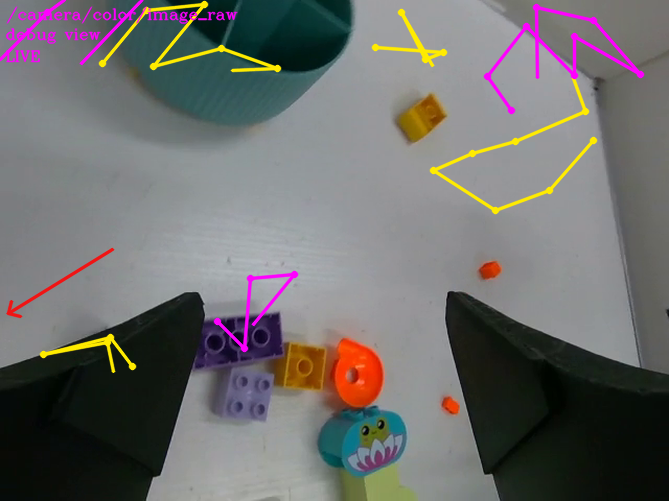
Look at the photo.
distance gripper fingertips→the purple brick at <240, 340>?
14.7cm
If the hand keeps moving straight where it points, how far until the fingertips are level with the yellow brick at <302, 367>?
4.5cm
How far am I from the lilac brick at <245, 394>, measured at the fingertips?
15.1cm
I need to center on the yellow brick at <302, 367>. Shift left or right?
Left
